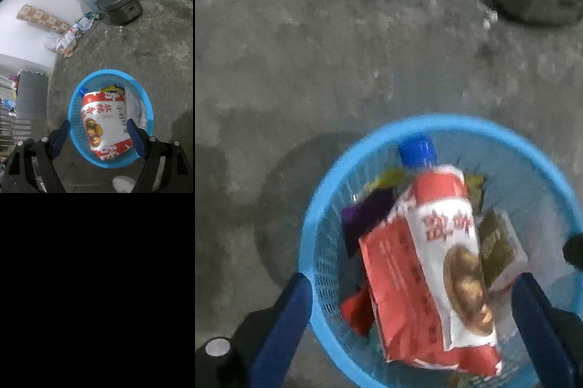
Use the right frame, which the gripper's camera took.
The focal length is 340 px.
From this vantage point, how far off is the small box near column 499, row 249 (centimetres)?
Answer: Roughly 32.4 centimetres.
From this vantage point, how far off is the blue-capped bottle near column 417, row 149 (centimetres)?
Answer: Roughly 29.0 centimetres.
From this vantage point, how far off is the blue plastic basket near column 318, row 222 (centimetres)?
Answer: Roughly 25.9 centimetres.
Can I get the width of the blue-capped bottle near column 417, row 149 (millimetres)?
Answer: Roughly 31 millimetres.
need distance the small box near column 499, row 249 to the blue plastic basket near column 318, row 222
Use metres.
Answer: Roughly 0.175 metres.
